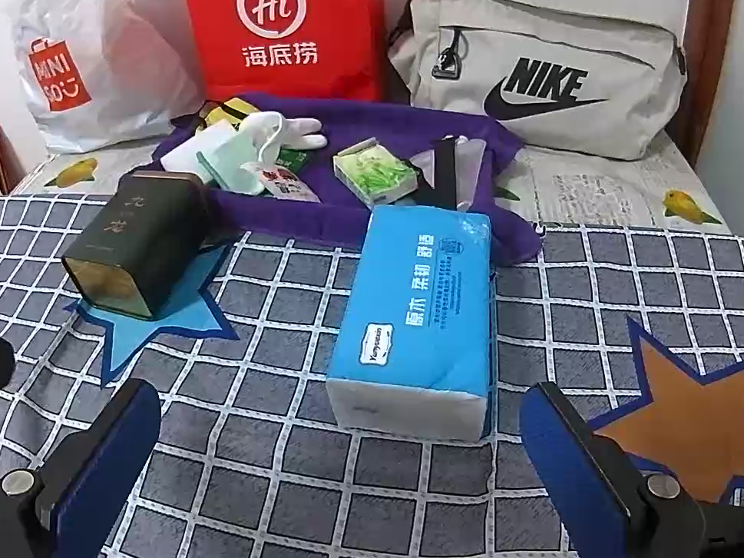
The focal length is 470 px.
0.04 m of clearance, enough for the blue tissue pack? No.
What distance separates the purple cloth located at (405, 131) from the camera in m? 0.526
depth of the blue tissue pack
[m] 0.245
